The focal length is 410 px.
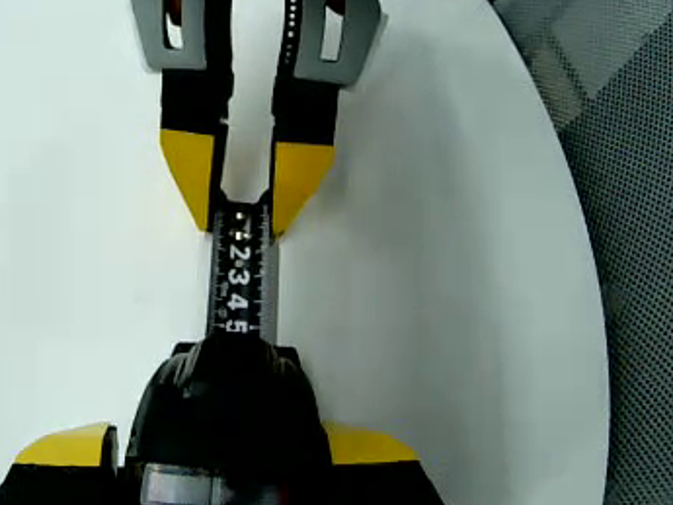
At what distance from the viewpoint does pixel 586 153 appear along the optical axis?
0.245m

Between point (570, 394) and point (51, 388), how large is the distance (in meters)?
0.242

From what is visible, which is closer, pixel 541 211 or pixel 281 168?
pixel 281 168

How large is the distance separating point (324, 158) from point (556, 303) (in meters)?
0.144

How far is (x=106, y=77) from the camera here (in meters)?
0.195

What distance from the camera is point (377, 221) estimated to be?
19.1 centimetres

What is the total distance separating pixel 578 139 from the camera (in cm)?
25.0

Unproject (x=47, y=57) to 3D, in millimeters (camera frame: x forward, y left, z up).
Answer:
(194, 177, 126)

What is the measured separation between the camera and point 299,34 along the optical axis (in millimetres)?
120

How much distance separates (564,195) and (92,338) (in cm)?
25.9

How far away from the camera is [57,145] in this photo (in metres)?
0.174

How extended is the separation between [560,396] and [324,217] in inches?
5.91

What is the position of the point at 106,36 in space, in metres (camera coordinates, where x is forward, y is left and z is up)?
(0.207, 0.140, 0.139)

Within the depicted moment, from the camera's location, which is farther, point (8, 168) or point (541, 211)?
point (541, 211)

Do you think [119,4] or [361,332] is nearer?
[361,332]

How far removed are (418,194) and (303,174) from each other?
0.236ft

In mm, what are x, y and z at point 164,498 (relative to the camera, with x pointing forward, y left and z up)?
(64, 29, -48)

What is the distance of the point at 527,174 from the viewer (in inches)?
8.71

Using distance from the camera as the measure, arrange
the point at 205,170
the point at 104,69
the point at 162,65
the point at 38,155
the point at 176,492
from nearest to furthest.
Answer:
the point at 176,492, the point at 162,65, the point at 205,170, the point at 38,155, the point at 104,69

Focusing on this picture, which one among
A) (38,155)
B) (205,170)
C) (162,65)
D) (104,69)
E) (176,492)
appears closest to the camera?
(176,492)

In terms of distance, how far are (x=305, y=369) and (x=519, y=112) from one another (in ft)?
0.673

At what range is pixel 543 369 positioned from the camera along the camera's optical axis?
0.594 ft

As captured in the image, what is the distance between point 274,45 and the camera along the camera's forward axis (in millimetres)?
222
